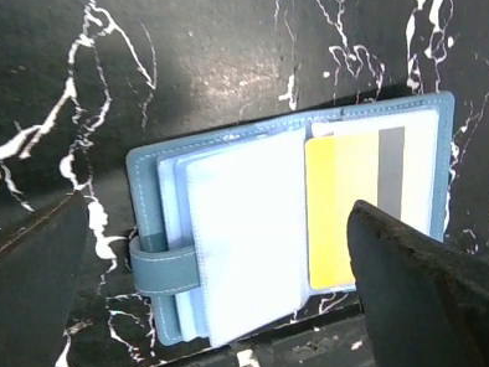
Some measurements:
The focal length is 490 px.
Is the card holder at (168, 274) at a distance of less than 20 cm from the tips of the gripper fingers?

yes

